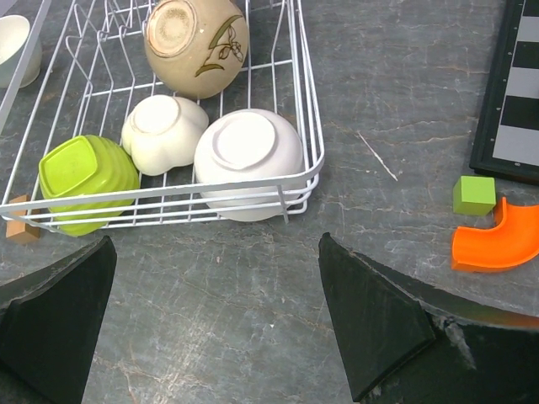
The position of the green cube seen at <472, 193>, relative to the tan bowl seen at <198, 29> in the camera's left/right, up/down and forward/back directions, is 229 mm to the right, 161 mm down and 54 mm back.
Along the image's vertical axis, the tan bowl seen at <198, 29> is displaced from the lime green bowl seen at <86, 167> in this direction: up.
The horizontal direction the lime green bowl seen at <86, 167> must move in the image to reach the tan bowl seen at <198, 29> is right.
